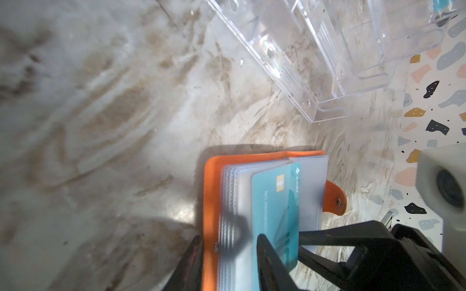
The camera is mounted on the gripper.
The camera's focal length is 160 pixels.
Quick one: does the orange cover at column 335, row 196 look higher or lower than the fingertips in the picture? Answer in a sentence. The orange cover at column 335, row 196 is higher in the picture.
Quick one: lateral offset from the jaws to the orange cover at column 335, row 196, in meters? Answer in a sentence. Centering the tool tip on the orange cover at column 335, row 196 calls for a sideways translation of 0.110 m to the right.
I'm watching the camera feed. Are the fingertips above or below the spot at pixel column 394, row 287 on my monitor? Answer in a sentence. The fingertips appear above the spot at pixel column 394, row 287 in the image.
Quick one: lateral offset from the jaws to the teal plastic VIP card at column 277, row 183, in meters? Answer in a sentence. Centering the tool tip on the teal plastic VIP card at column 277, row 183 calls for a sideways translation of 0.034 m to the right.
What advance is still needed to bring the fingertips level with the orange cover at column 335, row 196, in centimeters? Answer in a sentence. The forward distance from the fingertips along the gripper's axis to the orange cover at column 335, row 196 is 6.8 cm.
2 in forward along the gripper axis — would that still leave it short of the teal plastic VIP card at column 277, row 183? No.
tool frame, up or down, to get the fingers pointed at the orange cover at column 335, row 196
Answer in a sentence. In gripper coordinates, the vertical direction toward the orange cover at column 335, row 196 is down.
